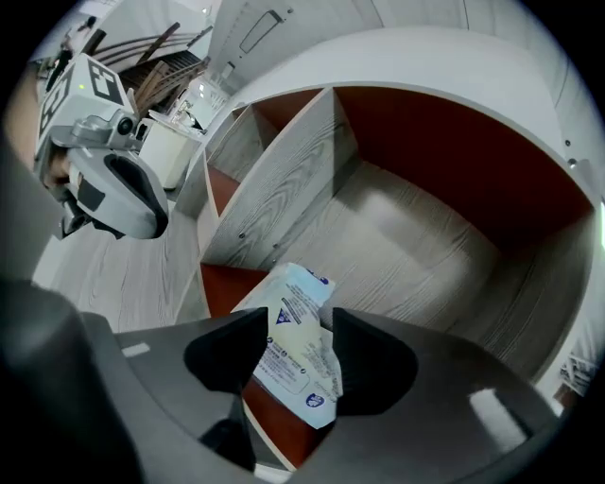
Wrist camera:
> For this photo, is the pack at (299,292) or the surface at (263,120) closer to the camera?
The pack at (299,292)
> How far is the surface at (406,182) to the pack at (299,292), in centimetres? A rough figure will do. Say it as you would aloud.
Twenty centimetres
> Estimate depth: the surface at (334,294). Use centimetres. A rough figure will do. Say it as you would aloud.
Nineteen centimetres
> i need the depth for the surface at (322,162)
Use centimetres. A rough figure will do. Say it as you would aloud.
Seventeen centimetres
> From where this photo was taken, how far away is the surface at (186,289), in centimetres? A rough figure will do. Say it as you would aloud.
Eighteen centimetres
> whether the surface at (293,109) is farther from the viewer than the surface at (224,164)
No
> How far apart are the surface at (293,109) and the surface at (224,164) in real space, point to point, in centimetres? A rough figure will do. Say it as you would aloud.
Twenty-five centimetres
